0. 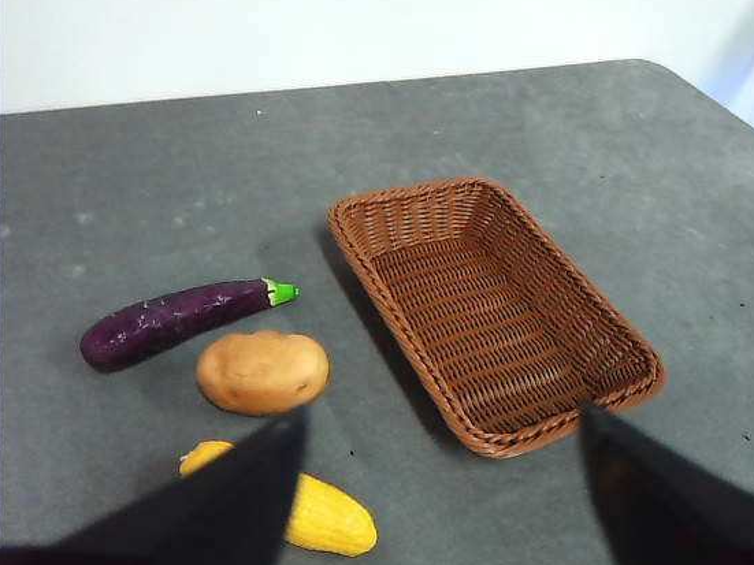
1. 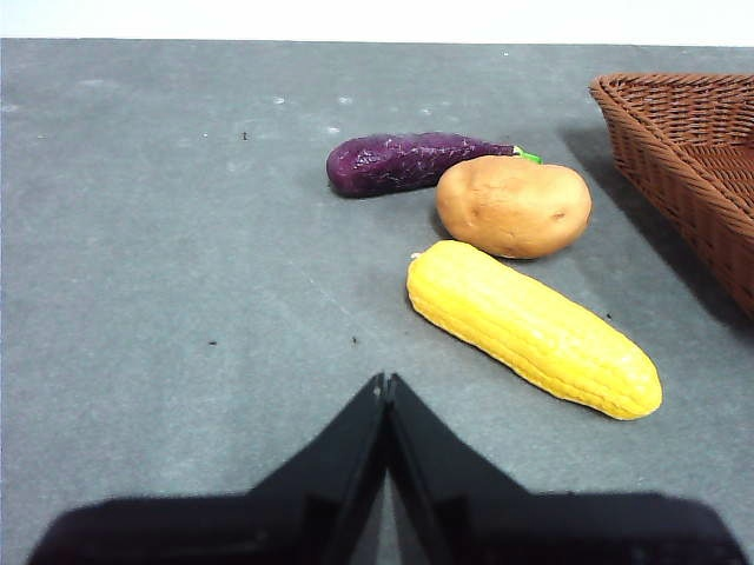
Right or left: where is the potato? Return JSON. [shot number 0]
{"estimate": "left"}
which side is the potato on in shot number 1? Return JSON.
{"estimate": "right"}
